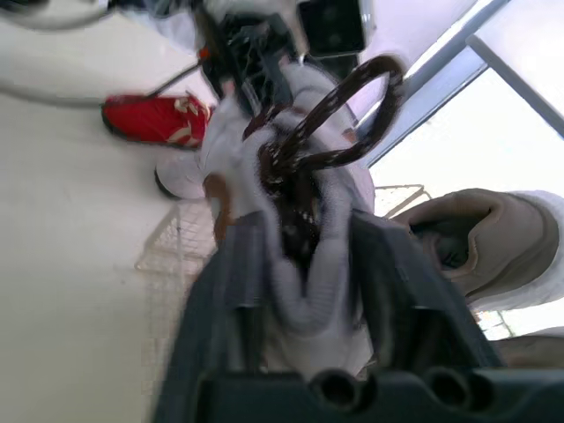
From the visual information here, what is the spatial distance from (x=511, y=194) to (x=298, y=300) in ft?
0.737

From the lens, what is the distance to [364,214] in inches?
3.52

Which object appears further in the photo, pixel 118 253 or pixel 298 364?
pixel 118 253

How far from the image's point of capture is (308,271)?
0.086 metres

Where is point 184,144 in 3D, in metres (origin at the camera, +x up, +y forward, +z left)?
(0.089, 0.464, 0.133)

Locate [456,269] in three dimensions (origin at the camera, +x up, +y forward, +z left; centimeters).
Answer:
(-3.7, 22.0, -11.0)

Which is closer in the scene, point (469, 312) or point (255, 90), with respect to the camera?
point (469, 312)

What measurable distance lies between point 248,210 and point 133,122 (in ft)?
1.232

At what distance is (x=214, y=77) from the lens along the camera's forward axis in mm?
195

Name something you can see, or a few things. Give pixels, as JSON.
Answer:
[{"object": "brown laces", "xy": [331, 133]}]

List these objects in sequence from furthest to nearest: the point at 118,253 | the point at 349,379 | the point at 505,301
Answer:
1. the point at 118,253
2. the point at 505,301
3. the point at 349,379

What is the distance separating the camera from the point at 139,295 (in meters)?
0.330

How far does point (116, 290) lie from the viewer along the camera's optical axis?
32.0cm

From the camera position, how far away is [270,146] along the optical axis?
0.330ft

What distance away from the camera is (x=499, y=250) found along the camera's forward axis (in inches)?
7.98

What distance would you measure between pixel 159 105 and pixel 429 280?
0.439 meters

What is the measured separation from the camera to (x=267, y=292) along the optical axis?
0.262ft

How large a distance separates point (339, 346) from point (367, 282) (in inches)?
0.66
